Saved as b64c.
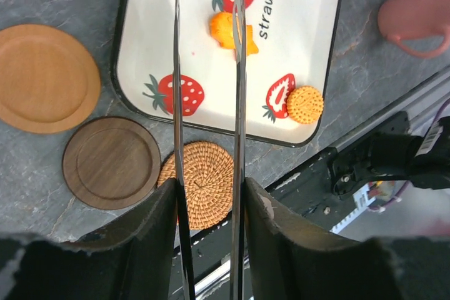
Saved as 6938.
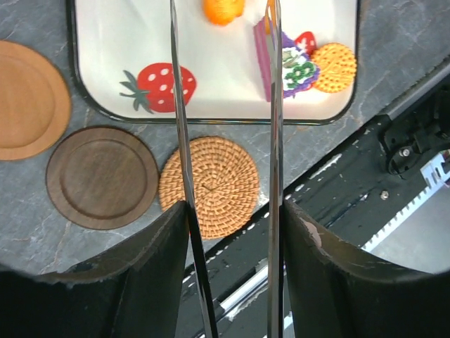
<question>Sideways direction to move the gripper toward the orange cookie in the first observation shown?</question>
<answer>Right</answer>
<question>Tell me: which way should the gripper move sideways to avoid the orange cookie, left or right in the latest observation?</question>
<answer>Left</answer>
